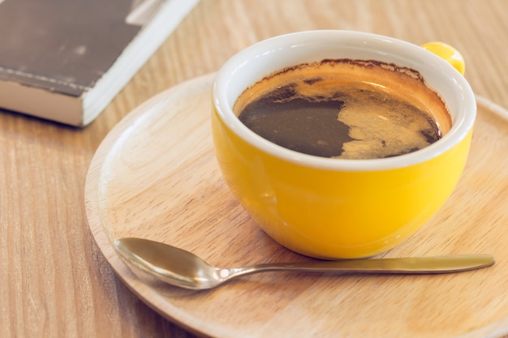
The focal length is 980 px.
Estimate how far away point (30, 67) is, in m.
0.451
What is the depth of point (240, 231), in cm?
37.7
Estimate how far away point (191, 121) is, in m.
0.437
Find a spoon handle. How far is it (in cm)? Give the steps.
Pixel: (385, 264)
Edges: (237, 271), (492, 262)
Apparent span = √((492 − 237)² + (271 − 262)²) = 255 px
True span ≈ 9.3 cm
Depth = focal length × true span / apparent span = 980 × 9.3 / 255 = 35.7 cm
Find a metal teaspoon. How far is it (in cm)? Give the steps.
Pixel: (215, 276)
Edges: (118, 250), (491, 263)
Apparent span = √((491 − 118)² + (263 − 250)²) = 373 px
True span ≈ 13.3 cm
Depth = focal length × true span / apparent span = 980 × 13.3 / 373 = 34.9 cm
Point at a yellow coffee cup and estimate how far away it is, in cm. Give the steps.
Pixel: (338, 184)
Edges: (214, 138), (462, 169)
Apparent span = √((462 − 214)² + (169 − 138)²) = 250 px
True span ≈ 8.8 cm
Depth = focal length × true span / apparent span = 980 × 8.8 / 250 = 34.5 cm
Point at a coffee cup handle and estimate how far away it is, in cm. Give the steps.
Pixel: (447, 54)
Edges: (428, 42), (465, 66)
Apparent span = √((465 − 428)² + (66 − 42)²) = 44 px
True span ≈ 1.8 cm
Depth = focal length × true span / apparent span = 980 × 1.8 / 44 = 40.1 cm
